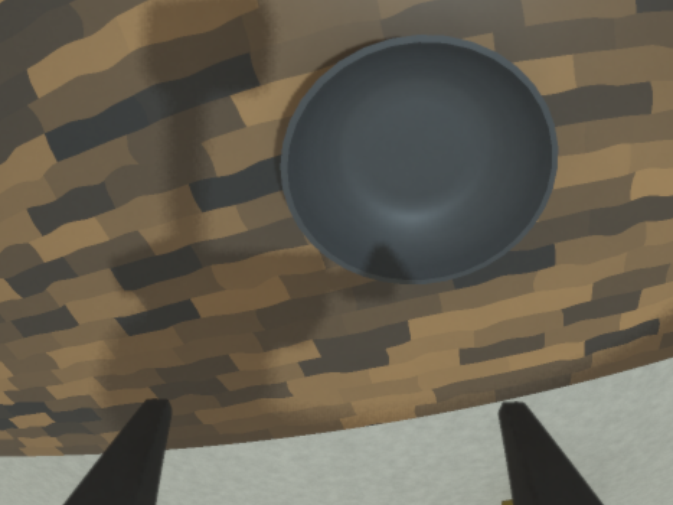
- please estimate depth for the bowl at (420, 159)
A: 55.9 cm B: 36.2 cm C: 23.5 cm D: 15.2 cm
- C
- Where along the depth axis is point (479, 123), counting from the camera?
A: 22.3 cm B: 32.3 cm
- A
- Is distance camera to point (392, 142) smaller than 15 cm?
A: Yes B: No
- B
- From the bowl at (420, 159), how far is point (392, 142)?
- 1.6 cm.
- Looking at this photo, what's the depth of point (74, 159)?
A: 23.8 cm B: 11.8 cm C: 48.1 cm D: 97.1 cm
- A
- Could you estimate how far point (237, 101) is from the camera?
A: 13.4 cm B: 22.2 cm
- B
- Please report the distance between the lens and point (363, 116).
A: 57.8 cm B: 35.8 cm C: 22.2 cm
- C
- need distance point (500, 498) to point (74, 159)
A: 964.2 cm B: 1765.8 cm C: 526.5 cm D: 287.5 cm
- D
